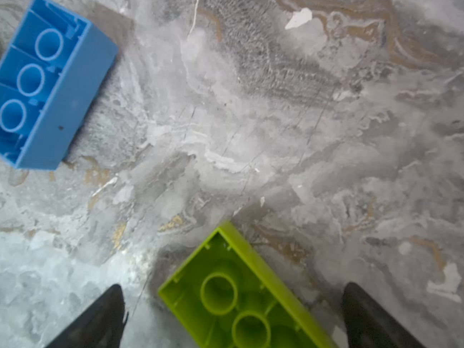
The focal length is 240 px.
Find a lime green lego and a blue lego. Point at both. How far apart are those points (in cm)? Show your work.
Lime green lego: pixel (251, 324), depth ≈ 8.8 cm
Blue lego: pixel (36, 80), depth ≈ 10.7 cm
Gap in the image plane ≈ 13.1 cm
Depth gap = 10.7 - 8.8 = 1.9 cm
Total distance = √(gap in the image plane² + depth gap²) = √(13.1² + 1.9²) = 13.2 cm
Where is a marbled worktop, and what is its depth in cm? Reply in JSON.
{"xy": [388, 136], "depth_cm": 10.2}
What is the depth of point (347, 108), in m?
0.10
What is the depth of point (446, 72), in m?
0.10
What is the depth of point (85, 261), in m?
0.12
